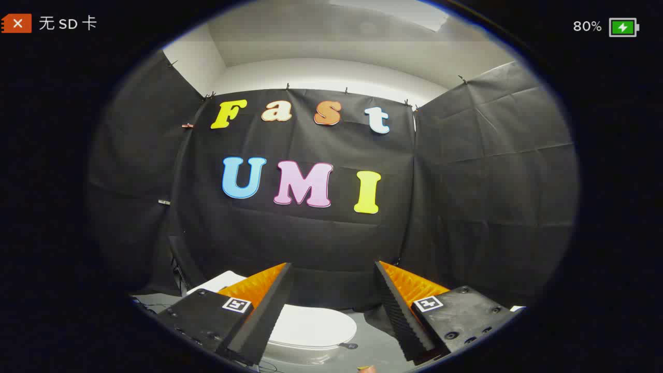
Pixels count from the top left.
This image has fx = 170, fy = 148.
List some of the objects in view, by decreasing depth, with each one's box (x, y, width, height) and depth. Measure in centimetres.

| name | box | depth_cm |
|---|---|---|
| yellow letter | [261, 101, 31, 21] | 107.4 |
| yellow letter | [354, 171, 27, 43] | 107.4 |
| pink letter M | [274, 161, 59, 47] | 101.0 |
| yellow letter | [210, 99, 37, 30] | 100.8 |
| black curtain | [173, 89, 241, 219] | 98.0 |
| blue letter U | [222, 157, 45, 42] | 94.3 |

